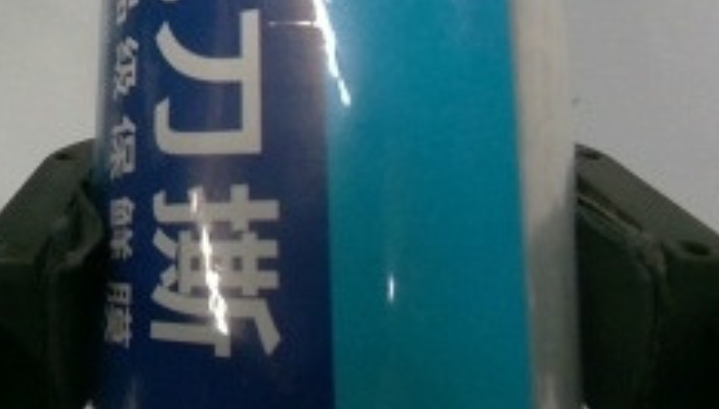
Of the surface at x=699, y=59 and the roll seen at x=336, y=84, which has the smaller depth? The roll seen at x=336, y=84
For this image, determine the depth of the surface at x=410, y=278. About 0.063 metres
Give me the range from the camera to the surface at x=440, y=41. About 0.064 metres
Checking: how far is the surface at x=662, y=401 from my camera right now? About 0.079 metres
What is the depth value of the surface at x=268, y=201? About 0.063 metres
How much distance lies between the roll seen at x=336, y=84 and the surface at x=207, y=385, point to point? About 0.031 metres
